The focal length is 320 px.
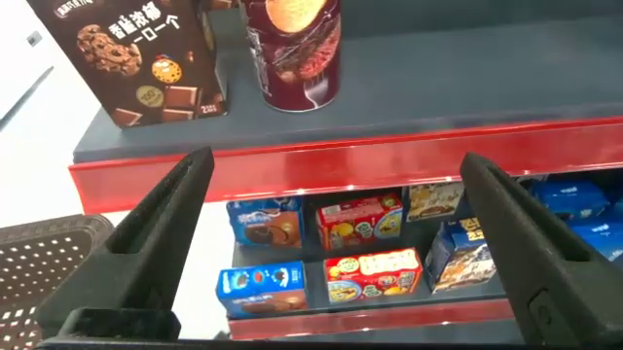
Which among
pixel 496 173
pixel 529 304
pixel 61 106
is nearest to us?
pixel 529 304

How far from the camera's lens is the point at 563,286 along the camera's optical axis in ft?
0.241

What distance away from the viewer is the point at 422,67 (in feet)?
0.920

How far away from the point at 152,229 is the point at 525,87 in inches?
11.16

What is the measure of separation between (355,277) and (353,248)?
12.9 centimetres

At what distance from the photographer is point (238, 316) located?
1.783 feet

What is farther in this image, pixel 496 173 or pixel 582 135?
pixel 582 135

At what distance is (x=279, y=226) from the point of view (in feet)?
1.980

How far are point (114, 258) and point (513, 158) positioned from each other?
263 mm

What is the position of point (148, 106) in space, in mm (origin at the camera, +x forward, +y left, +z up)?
(240, 124, 54)

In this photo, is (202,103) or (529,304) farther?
(202,103)

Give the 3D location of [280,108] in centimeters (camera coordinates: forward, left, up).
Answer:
(25.3, 2.5, 5.5)

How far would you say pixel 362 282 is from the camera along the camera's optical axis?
51.1cm

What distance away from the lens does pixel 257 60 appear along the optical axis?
23.2 cm

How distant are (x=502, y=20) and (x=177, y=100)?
0.326 meters

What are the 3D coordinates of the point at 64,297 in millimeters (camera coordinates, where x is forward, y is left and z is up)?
(67, 53, -26)

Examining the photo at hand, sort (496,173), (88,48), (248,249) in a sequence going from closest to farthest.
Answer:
(496,173) → (88,48) → (248,249)

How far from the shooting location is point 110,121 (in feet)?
0.847

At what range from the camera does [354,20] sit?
13.36 inches

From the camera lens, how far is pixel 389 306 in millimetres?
548

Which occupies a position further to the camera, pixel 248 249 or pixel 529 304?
pixel 248 249

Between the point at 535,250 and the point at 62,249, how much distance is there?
0.331m

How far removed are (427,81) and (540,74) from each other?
94 millimetres
